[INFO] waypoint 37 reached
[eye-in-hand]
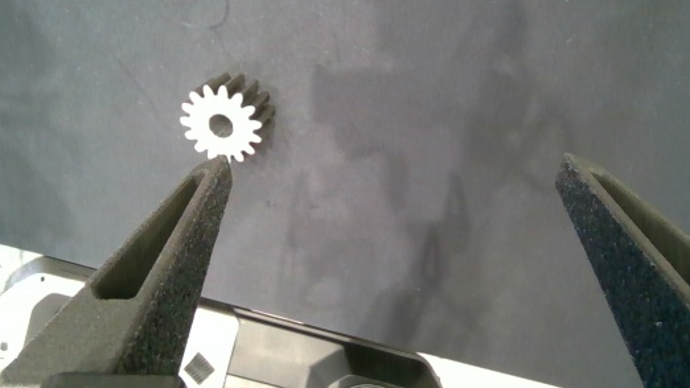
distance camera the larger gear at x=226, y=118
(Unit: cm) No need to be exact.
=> 27
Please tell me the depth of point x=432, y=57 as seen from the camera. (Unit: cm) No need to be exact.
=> 25
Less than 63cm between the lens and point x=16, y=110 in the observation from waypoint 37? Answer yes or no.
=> Yes
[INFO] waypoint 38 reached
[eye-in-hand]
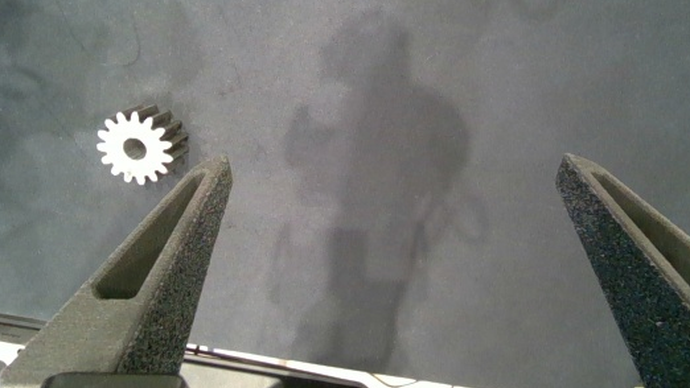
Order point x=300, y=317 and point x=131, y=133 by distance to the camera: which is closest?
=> point x=131, y=133
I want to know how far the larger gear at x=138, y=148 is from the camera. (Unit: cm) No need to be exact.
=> 30
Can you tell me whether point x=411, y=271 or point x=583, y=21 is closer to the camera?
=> point x=583, y=21
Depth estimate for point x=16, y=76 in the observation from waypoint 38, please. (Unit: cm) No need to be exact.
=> 30
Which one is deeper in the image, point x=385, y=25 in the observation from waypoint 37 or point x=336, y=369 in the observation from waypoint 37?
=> point x=336, y=369 in the observation from waypoint 37
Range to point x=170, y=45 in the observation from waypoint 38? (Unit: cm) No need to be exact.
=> 29
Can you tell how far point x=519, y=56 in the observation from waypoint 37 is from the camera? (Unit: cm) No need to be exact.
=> 24
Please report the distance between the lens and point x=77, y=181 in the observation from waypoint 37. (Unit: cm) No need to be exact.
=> 33
